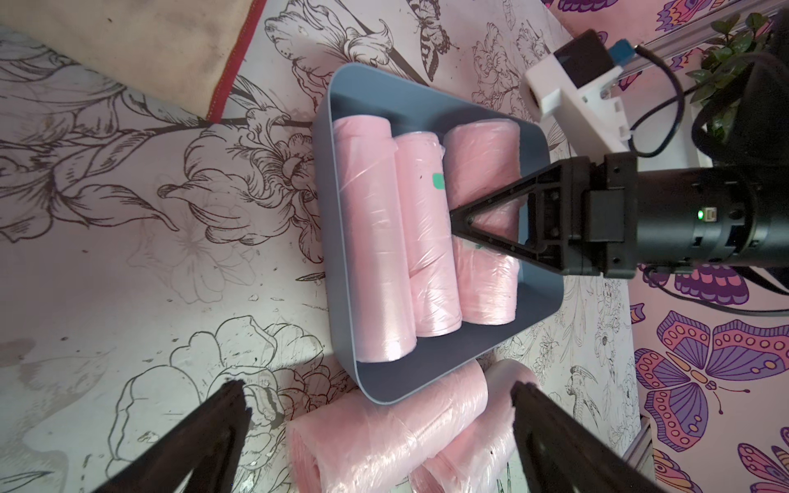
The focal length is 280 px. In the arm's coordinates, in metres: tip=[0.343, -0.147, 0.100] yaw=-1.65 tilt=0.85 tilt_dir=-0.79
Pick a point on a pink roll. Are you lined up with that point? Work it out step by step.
Pink roll: at (357, 444)
Going straight down, the gripper lands at: (293, 348)
Gap right in the picture ≈ 0.019 m
Gap up in the picture ≈ -0.039 m
Picture right, in the arm's axes = (cos(yaw), sin(yaw)) = (cos(-1.65), sin(-1.65)) = (-0.079, -0.997)
Picture up, in the arm's axes = (-sin(yaw), cos(yaw)) = (0.997, -0.079)
Move = gap right · picture right + gap up · picture up = 0.019 · (-0.079, -0.997) + (-0.039) · (0.997, -0.079) = (-0.040, -0.016) m
New position = tip + move = (0.343, -0.147) + (-0.040, -0.016) = (0.303, -0.163) m
Length of the move = √((-0.040)² + (-0.016)²) = 0.043 m
Lined up (within 0.02 m)? 0.043 ≥ 0.02, so no
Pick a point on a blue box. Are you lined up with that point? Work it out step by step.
Blue box: at (365, 91)
Going straight down, the gripper lands at: (293, 348)
Gap right in the picture ≈ 0.030 m
Gap up in the picture ≈ 0.153 m
Picture right, in the arm's axes = (cos(yaw), sin(yaw)) = (cos(-1.65), sin(-1.65)) = (-0.079, -0.997)
Picture up, in the arm's axes = (-sin(yaw), cos(yaw)) = (0.997, -0.079)
Move = gap right · picture right + gap up · picture up = 0.030 · (-0.079, -0.997) + 0.153 · (0.997, -0.079) = (0.150, -0.042) m
New position = tip + move = (0.343, -0.147) + (0.150, -0.042) = (0.493, -0.189) m
Length of the move = √(0.150² + (-0.042)²) = 0.156 m
Lined up (within 0.02 m)? 0.156 ≥ 0.02, so no
